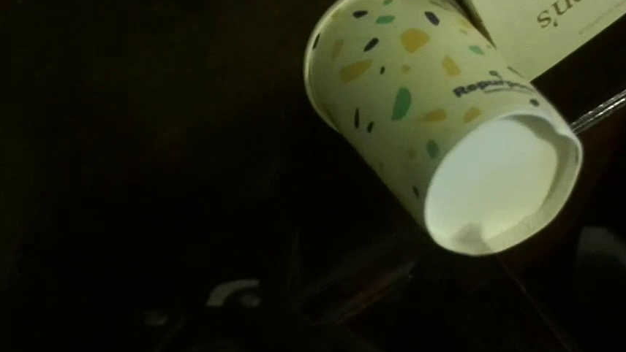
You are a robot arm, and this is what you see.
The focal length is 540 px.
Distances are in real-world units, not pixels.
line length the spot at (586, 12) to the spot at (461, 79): 12.0 cm
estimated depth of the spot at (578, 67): 30.0 cm
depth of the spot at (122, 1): 22.5 cm
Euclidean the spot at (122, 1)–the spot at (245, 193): 11.4 cm
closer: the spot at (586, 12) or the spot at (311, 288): the spot at (586, 12)
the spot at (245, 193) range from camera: 29.3 cm
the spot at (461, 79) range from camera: 18.4 cm
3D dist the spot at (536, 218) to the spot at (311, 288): 17.5 cm
